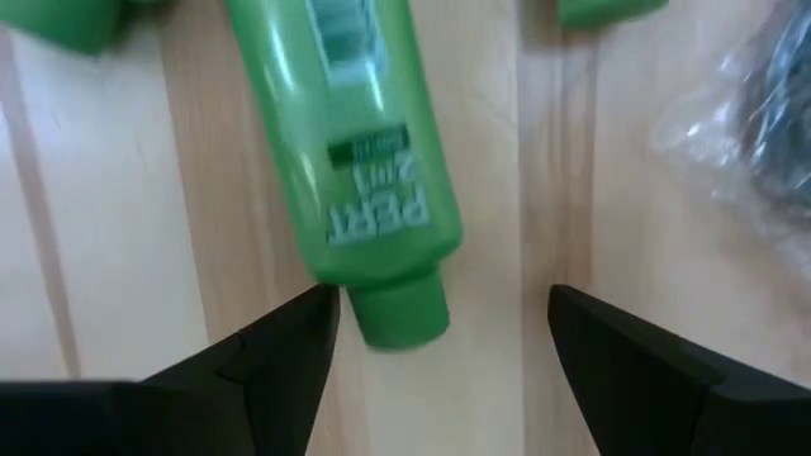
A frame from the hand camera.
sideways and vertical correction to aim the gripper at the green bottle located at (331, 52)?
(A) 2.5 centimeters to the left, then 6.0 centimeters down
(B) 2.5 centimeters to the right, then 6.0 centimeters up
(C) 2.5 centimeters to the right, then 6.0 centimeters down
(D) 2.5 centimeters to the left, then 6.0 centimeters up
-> (D)
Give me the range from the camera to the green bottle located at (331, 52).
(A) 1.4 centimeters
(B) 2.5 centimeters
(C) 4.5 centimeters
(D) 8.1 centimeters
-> (D)
